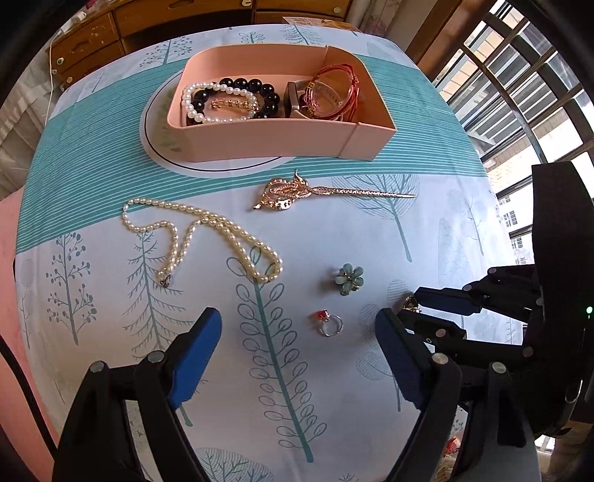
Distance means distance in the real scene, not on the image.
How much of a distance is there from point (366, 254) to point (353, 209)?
3.9 cm

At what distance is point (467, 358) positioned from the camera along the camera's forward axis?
8.8 cm

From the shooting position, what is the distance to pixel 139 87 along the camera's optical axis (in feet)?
0.593

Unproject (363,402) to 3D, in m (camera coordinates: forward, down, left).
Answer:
(0.154, 0.126, -0.057)

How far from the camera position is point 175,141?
173mm

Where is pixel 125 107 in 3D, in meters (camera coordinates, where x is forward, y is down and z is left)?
(0.172, -0.171, 0.202)

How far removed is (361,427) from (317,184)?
0.215 meters

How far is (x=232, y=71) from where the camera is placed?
0.189 meters

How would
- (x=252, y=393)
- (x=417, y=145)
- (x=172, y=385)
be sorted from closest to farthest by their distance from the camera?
(x=172, y=385), (x=252, y=393), (x=417, y=145)

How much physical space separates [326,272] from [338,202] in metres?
0.059

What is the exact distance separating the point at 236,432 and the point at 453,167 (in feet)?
1.179

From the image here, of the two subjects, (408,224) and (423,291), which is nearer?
(423,291)

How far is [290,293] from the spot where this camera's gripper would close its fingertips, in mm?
33

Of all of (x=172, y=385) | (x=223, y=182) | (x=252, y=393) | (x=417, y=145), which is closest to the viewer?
(x=172, y=385)

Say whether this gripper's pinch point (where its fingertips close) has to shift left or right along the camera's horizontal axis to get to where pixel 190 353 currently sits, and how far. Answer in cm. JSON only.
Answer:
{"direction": "left", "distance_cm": 4.2}

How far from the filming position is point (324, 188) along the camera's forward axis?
0.578 ft

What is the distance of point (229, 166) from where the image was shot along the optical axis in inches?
6.92

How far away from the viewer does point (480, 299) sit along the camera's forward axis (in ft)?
0.399

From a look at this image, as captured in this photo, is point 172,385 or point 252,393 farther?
point 252,393

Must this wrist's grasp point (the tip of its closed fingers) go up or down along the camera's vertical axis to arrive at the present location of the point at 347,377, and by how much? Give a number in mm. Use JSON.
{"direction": "down", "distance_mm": 64}

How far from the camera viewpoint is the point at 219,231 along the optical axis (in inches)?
6.46

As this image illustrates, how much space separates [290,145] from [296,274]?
102 millimetres

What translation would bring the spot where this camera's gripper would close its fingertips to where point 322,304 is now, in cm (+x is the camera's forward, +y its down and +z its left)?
(3.4, 0.5, -2.0)

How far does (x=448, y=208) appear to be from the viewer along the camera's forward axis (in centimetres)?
20.5

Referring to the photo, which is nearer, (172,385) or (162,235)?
(172,385)

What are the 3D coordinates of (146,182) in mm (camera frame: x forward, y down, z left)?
(162, -60, 130)

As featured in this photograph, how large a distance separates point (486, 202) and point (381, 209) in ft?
0.611
